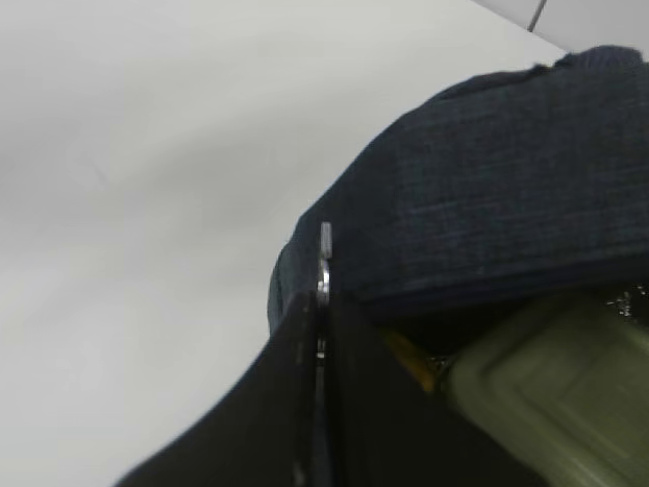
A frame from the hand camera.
Which is closer: pixel column 227, row 406, pixel column 418, row 98? Reply in plain English.
Should be pixel column 227, row 406.
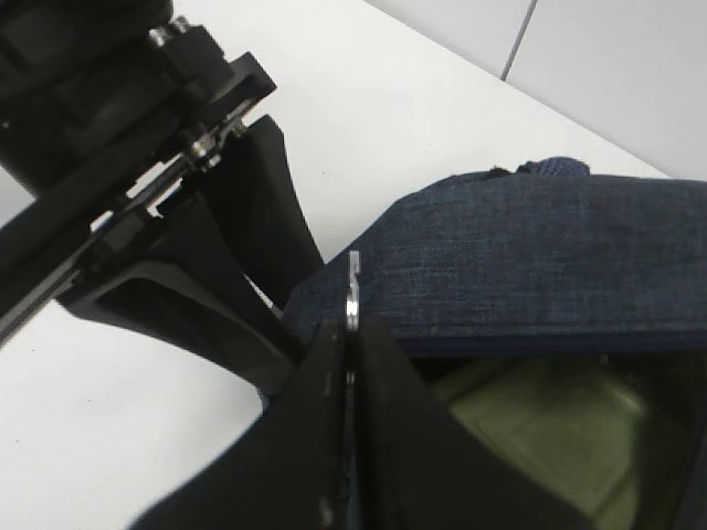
Which is closer: pixel column 433, row 494, pixel column 307, row 160? Reply in plain English.
Should be pixel column 433, row 494.
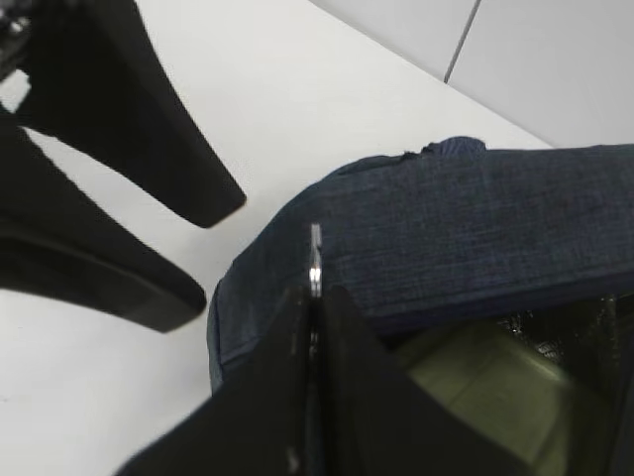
Which is closer: pixel column 228, row 59, pixel column 157, row 414? Reply in plain English.
Should be pixel column 157, row 414.
